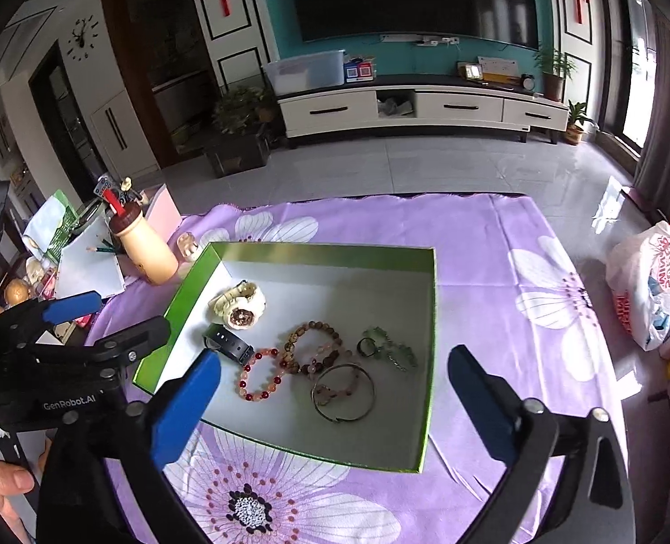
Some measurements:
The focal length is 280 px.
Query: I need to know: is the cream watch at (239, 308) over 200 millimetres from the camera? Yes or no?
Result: Yes
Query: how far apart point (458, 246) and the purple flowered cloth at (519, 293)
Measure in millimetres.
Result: 110 millimetres
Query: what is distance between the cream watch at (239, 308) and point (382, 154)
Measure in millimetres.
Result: 1464 millimetres
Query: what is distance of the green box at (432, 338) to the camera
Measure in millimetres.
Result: 207 millimetres
